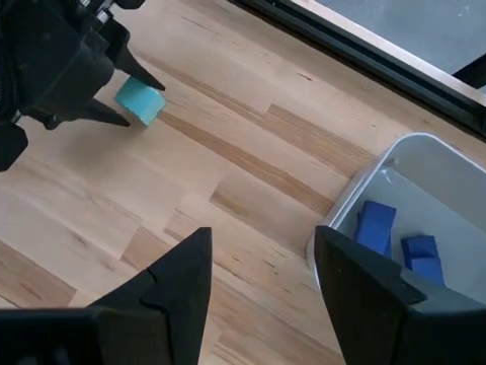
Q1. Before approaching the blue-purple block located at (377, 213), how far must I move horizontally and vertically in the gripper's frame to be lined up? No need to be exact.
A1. 0.11 m to the right, then 0.07 m down

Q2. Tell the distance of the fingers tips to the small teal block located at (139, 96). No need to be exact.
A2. 0.23 m

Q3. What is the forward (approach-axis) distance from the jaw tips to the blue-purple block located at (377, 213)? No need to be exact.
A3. 0.16 m

